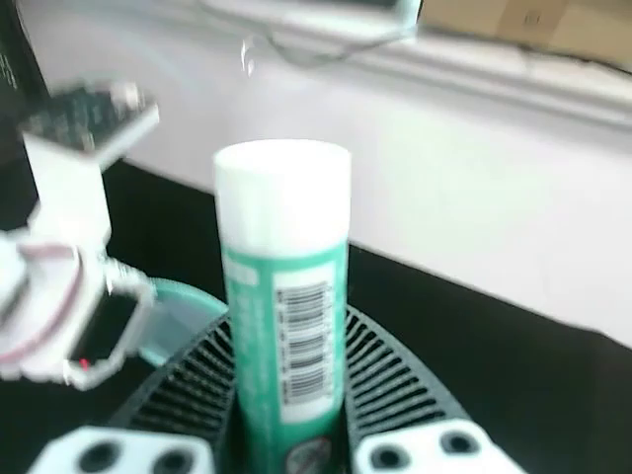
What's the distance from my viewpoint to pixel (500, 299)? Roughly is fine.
About 53 cm.
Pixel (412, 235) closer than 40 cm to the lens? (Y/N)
N
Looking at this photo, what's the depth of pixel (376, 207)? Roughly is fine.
Approximately 53 cm.
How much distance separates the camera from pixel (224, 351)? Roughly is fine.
10 cm, roughly.
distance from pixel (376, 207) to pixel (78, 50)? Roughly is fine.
About 46 cm apart.
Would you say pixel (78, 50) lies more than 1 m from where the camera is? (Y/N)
N
